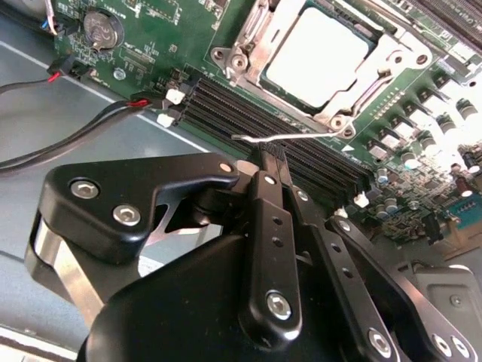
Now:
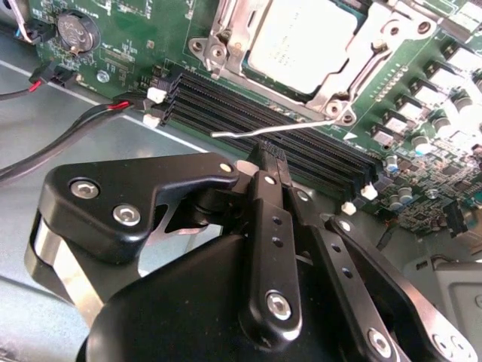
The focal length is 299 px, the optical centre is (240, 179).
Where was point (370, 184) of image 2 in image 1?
[362, 193]
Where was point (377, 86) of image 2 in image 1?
[377, 105]
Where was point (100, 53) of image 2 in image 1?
[120, 52]
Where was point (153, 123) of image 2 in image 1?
[166, 123]
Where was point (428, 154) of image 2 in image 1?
[414, 169]
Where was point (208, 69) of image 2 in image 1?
[228, 76]
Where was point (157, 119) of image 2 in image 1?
[172, 119]
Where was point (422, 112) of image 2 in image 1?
[413, 132]
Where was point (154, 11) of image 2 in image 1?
[182, 18]
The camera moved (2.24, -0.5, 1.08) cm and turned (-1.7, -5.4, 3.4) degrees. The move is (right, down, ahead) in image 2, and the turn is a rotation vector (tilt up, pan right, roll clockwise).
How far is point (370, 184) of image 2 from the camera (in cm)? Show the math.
Match in image 1: (362, 193)
Lens distortion: small
Corrected for the turn = (362, 193) rotated by (1.7, 5.4, -3.4) degrees = (397, 176)
Disparity in x = 397 - 370 = 27 px
Pixels from centre = 397 - 240 = 157 px
Depth = (focal length * move right - pixels from centre * move ahead) / disparity = (299 * 2.24 - 157 * 1.08) / 27 = (669.76 - 169.56) / 27 = 500.2 / 27 = 18.5 cm
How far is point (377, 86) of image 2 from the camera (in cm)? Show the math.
Match in image 1: (377, 105)
Lens distortion: small
Corrected for the turn = (377, 105) rotated by (1.7, 5.4, -3.4) degrees = (409, 82)
Disparity in x = 409 - 377 = 32 px
Pixels from centre = 409 - 240 = 169 px
Depth = (focal length * move right - pixels from centre * move ahead) / disparity = (299 * 2.24 - 169 * 1.08) / 32 = (669.76 - 182.52) / 32 = 487.24 / 32 = 15.2 cm
